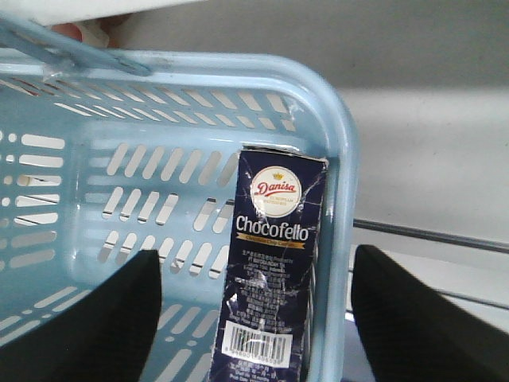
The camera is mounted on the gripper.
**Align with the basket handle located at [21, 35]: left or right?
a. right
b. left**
b.

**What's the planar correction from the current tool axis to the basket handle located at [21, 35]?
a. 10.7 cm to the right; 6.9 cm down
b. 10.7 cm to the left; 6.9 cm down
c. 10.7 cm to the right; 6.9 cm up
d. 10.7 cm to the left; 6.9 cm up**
d.

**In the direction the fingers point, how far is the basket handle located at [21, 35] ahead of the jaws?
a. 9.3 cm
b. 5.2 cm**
a.

